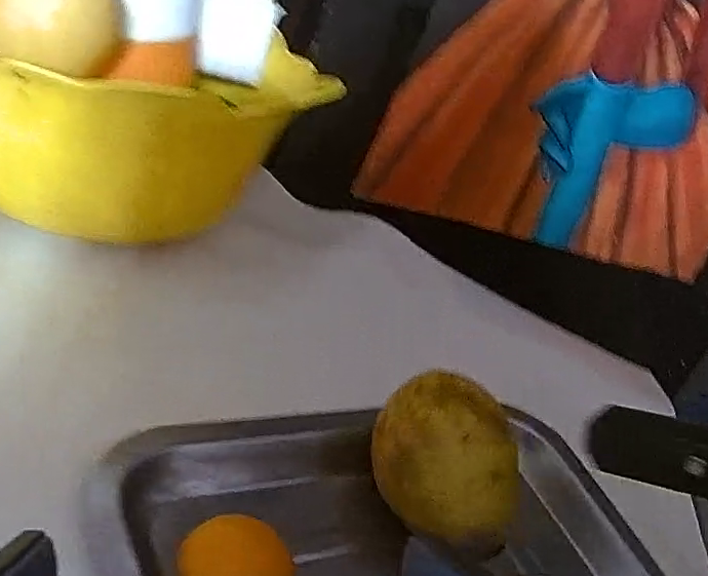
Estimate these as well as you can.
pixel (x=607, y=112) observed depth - 84.0 cm
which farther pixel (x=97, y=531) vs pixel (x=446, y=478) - pixel (x=446, y=478)
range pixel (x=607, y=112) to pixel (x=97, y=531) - 78.5 cm
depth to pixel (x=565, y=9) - 74.4 cm
